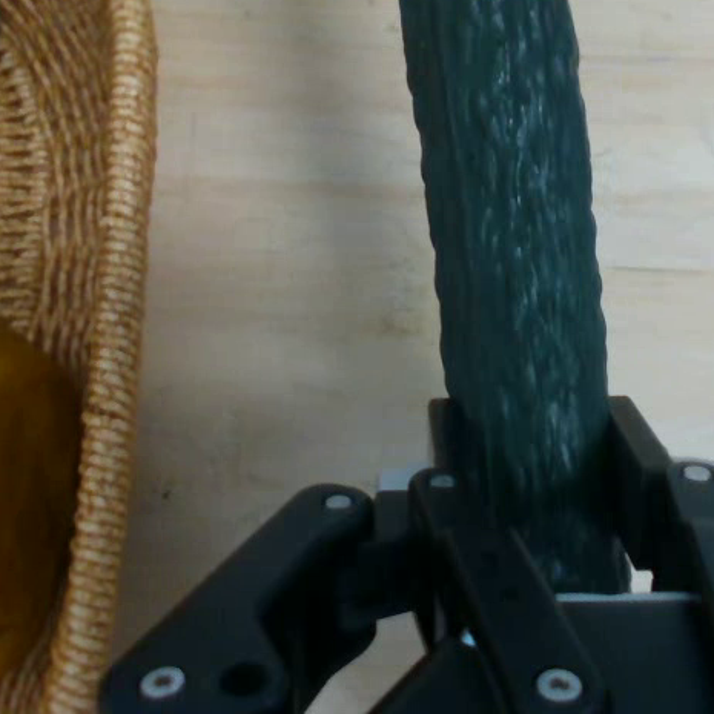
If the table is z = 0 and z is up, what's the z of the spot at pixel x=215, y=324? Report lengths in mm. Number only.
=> 0
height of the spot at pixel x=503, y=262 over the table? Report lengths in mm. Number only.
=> 115
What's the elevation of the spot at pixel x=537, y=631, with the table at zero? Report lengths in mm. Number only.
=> 172
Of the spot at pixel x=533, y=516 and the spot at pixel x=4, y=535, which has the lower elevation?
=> spot at pixel x=4, y=535
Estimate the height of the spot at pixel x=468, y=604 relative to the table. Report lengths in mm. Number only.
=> 165
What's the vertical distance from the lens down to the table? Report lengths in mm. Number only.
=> 278
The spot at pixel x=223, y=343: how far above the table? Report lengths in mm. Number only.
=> 0
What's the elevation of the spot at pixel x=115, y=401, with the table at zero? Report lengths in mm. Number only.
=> 77
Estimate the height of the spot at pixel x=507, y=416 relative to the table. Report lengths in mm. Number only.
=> 108
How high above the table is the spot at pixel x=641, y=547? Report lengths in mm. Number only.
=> 117
